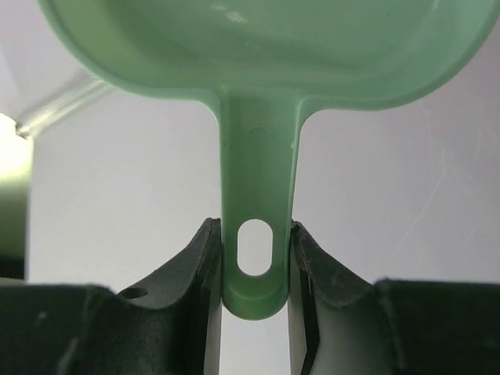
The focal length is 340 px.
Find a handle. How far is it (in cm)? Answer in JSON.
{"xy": [260, 122], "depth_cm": 10.4}
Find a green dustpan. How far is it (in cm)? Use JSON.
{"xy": [274, 47], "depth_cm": 10.9}
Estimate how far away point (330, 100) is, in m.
0.099
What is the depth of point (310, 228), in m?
0.405
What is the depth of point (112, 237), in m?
0.509
